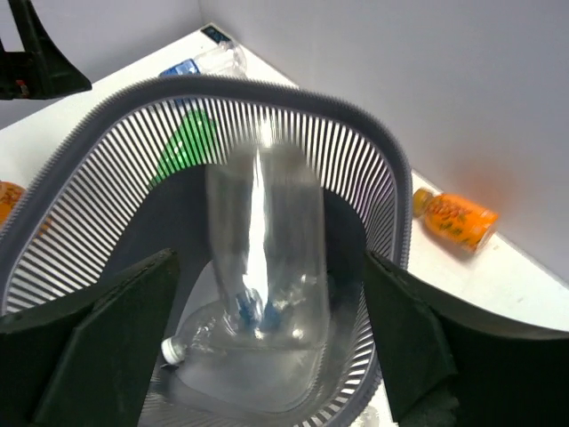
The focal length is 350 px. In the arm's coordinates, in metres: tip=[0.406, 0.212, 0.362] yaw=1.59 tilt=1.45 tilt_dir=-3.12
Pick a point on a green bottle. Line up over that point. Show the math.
Green bottle: at (188, 147)
Spot straight below the gripper: (282, 375)
Gap right in the picture ≈ -0.088 m
Gap up in the picture ≈ 0.171 m
Picture right, in the arm's axes = (cos(yaw), sin(yaw)) = (cos(1.59), sin(1.59)) = (-0.019, 1.000)
Picture up, in the arm's axes = (-sin(yaw), cos(yaw)) = (-1.000, -0.019)
Move = gap right × picture right + gap up × picture up = -0.088 × (-0.019, 1.000) + 0.171 × (-1.000, -0.019) = (-0.169, -0.091) m
New position = tip + move = (0.406, 0.212) + (-0.169, -0.091) = (0.237, 0.121) m
Distance to move = √((-0.169)² + (-0.091)²) = 0.192 m
Lined up before moving (within 0.02 m)? 0.192 ≥ 0.02, so no
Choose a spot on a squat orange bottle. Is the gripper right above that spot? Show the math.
Squat orange bottle: at (455, 218)
Spot straight below the gripper: (282, 375)
Gap right in the picture ≈ 0.239 m
Gap up in the picture ≈ 0.193 m
Picture right, in the arm's axes = (cos(yaw), sin(yaw)) = (cos(1.59), sin(1.59)) = (-0.019, 1.000)
Picture up, in the arm's axes = (-sin(yaw), cos(yaw)) = (-1.000, -0.019)
Move = gap right × picture right + gap up × picture up = 0.239 × (-0.019, 1.000) + 0.193 × (-1.000, -0.019) = (-0.198, 0.235) m
New position = tip + move = (0.406, 0.212) + (-0.198, 0.235) = (0.208, 0.447) m
Distance to move = √((-0.198)² + 0.235²) = 0.307 m
Lined up (within 0.02 m)? 0.307 ≥ 0.02, so no
